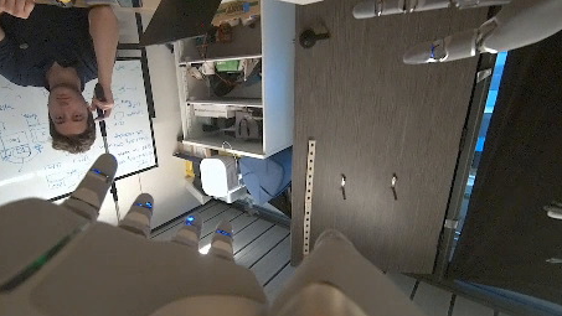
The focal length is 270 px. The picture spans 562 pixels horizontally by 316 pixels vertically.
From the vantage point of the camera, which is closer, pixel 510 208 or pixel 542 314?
pixel 510 208

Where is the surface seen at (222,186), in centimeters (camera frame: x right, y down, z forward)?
(-44.5, 19.9, 200.5)

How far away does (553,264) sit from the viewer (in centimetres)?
154.4

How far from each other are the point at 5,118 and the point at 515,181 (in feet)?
8.348

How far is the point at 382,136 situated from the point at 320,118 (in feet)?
0.996

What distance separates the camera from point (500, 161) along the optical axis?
1460 mm

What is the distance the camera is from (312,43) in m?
1.314

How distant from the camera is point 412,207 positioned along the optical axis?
61.82 inches

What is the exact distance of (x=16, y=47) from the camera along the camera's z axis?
92.8 cm

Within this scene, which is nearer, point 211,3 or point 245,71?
point 211,3

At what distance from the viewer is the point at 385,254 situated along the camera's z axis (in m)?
1.773

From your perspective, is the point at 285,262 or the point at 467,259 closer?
the point at 467,259

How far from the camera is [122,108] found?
1.750 meters

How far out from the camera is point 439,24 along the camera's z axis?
1.191 meters

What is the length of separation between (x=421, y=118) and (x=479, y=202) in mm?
560

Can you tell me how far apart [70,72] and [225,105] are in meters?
1.104

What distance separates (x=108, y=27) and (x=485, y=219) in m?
1.911

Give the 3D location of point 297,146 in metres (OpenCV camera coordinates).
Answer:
(0.079, -0.056, 1.646)

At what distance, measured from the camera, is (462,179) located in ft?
4.817

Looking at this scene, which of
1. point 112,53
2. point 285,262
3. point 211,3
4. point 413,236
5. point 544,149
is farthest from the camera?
point 285,262

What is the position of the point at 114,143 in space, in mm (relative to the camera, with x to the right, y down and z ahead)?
(-1155, -99, 1741)

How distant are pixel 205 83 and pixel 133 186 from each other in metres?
1.011

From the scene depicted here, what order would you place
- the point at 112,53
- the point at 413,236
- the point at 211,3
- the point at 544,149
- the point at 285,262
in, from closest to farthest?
the point at 211,3, the point at 112,53, the point at 544,149, the point at 413,236, the point at 285,262
